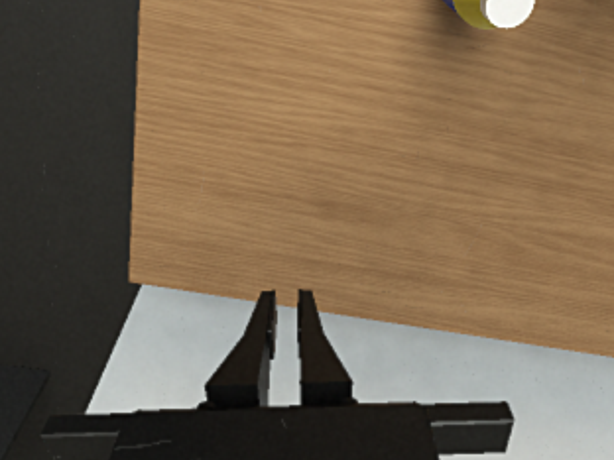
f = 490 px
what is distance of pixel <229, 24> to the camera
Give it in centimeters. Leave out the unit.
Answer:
41.4
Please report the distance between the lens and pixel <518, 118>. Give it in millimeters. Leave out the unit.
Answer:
462
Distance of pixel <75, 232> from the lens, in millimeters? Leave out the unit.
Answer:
1403
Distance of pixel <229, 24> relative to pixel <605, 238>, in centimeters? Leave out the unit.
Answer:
46.5
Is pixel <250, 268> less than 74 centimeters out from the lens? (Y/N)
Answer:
Y
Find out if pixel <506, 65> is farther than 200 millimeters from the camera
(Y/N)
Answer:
Y
